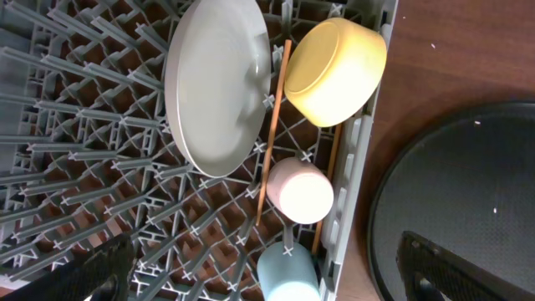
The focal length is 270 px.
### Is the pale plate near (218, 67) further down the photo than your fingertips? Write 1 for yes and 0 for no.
0

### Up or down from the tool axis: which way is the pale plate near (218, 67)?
up

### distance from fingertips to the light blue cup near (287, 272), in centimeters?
~22.8 centimeters

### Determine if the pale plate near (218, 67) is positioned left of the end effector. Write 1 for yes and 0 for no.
1

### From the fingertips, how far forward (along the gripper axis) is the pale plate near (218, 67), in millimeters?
~225 millimeters

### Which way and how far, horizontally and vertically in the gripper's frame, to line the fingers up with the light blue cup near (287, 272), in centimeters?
2.2 centimeters to the right; 18.0 centimeters down

